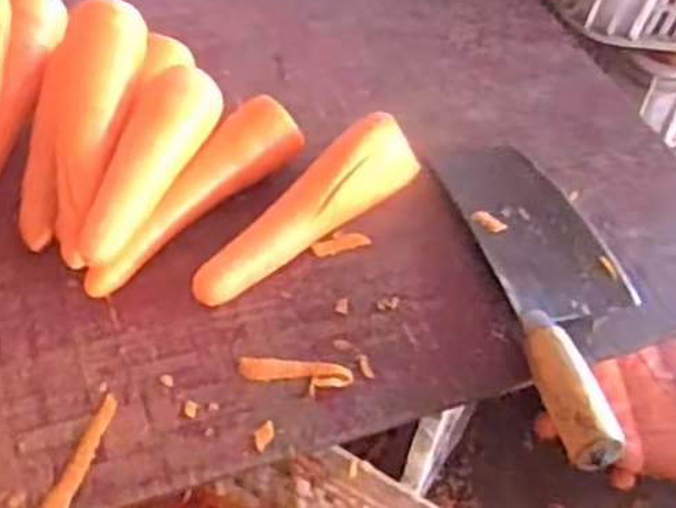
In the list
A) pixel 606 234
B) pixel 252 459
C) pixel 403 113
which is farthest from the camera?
pixel 403 113

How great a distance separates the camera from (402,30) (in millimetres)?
779

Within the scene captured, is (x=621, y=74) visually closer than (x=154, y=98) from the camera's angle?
No

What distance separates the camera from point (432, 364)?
1.831 ft

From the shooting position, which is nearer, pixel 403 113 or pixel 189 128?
pixel 189 128

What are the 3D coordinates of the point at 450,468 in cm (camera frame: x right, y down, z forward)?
(11.1, 21.3, 90.3)

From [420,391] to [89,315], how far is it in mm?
213

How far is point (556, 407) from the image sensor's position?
517mm

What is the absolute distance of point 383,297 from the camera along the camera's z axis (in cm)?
58.9

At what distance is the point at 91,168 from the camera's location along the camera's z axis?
567mm

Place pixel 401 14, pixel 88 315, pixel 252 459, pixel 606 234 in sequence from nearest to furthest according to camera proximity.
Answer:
pixel 252 459, pixel 88 315, pixel 606 234, pixel 401 14

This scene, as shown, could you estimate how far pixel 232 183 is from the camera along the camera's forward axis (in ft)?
2.020

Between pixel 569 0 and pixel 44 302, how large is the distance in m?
0.548

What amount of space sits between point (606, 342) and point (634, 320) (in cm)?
2.8

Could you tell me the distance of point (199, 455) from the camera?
51.3cm

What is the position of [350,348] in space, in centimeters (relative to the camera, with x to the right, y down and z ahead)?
(0.8, 5.9, 56.3)

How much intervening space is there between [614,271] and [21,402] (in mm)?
388

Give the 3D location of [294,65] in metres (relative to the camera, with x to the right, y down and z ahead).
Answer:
(-0.037, -0.158, 0.740)

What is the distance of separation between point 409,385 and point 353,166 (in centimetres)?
15.3

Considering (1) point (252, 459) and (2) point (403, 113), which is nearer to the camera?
(1) point (252, 459)

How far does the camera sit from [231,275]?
568 millimetres

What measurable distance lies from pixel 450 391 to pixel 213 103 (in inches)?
10.12

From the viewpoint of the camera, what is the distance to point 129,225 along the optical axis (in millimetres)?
556
